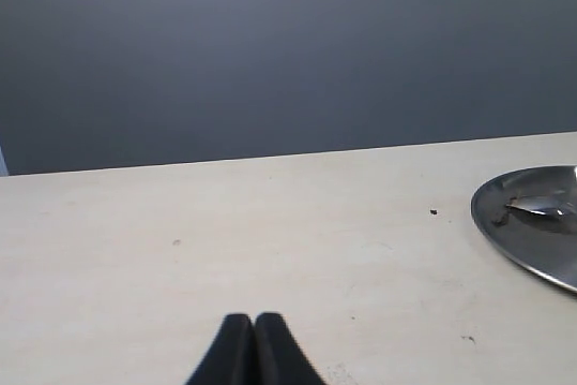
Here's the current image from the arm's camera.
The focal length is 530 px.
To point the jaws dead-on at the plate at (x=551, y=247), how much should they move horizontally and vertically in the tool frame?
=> right: 235mm, then down: 97mm
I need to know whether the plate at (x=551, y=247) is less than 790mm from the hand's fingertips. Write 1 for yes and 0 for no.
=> 1
